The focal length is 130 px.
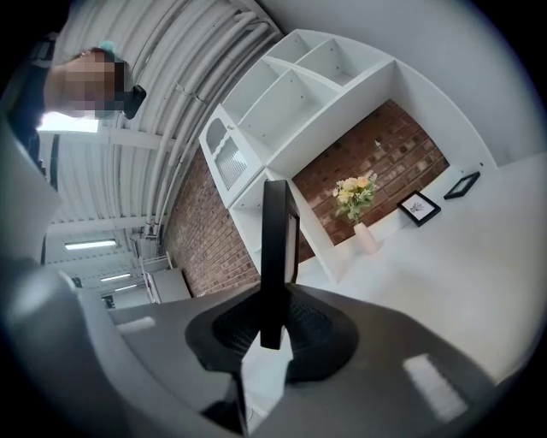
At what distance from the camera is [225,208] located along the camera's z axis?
1.12 metres

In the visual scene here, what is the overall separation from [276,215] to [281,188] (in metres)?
0.02

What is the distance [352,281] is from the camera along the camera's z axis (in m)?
0.33

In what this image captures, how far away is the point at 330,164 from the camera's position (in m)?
0.63

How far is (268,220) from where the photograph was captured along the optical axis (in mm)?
100

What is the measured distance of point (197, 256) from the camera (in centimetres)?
150.5

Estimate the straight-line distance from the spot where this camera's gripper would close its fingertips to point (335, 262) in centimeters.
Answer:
43.9

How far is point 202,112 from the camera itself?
1.12m

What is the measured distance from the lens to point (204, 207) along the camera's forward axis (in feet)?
4.31

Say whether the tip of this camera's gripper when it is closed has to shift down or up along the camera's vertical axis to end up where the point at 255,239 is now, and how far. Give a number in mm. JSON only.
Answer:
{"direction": "down", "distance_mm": 43}

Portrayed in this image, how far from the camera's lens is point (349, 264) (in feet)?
1.51

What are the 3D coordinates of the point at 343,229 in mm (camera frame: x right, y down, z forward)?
(358, 54, 617)

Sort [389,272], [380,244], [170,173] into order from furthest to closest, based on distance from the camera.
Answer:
[170,173]
[380,244]
[389,272]

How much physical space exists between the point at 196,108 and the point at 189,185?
3.116 feet

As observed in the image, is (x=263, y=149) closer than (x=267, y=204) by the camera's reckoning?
No

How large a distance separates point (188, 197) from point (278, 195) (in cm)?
187.8

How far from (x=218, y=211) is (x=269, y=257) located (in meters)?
1.21

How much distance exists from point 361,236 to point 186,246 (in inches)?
82.02

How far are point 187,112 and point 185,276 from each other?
8.075 ft

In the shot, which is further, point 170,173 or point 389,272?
point 170,173

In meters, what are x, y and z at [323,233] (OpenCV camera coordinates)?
(0.219, 0.065, 0.544)

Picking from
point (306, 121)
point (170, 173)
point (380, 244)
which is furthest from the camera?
point (170, 173)

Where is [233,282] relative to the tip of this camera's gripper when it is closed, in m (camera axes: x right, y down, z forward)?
(-0.374, 0.554, 1.029)

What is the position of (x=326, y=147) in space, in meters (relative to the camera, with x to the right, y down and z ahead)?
(0.256, -0.350, 0.558)

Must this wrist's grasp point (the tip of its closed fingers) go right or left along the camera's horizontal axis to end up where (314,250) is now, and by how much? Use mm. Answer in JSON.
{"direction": "right", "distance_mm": 138}

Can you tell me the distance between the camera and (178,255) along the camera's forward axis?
1.97 m
